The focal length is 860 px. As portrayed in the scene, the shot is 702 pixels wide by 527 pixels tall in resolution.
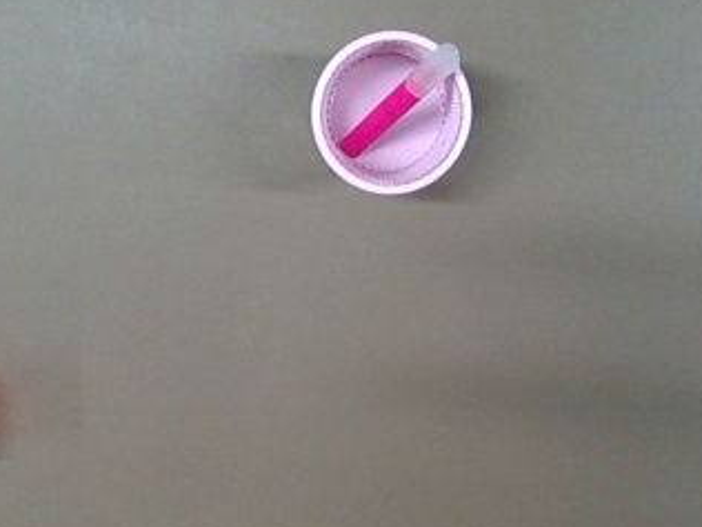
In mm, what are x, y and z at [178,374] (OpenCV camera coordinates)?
(-126, 81, 619)

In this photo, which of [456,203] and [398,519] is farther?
[398,519]

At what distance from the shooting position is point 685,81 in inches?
22.94

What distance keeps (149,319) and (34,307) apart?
0.085 metres

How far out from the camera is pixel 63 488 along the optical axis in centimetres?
63.5

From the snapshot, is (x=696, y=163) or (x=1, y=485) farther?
(x=1, y=485)

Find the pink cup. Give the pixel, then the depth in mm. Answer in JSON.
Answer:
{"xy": [321, 118], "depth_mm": 497}

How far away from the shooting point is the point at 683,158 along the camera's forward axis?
1.942ft

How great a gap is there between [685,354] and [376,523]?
0.255 metres

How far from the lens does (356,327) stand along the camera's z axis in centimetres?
61.2

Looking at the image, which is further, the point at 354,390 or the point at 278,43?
the point at 354,390

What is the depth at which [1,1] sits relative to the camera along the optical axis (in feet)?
1.889

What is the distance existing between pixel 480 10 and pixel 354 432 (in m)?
0.303

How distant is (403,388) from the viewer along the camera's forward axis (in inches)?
24.39

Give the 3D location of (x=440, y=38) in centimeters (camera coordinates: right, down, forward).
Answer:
(5.8, -14.5, 57.9)

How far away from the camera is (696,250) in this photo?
0.602 metres

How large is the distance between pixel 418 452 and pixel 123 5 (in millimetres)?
371

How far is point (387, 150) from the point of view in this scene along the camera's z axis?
0.584m
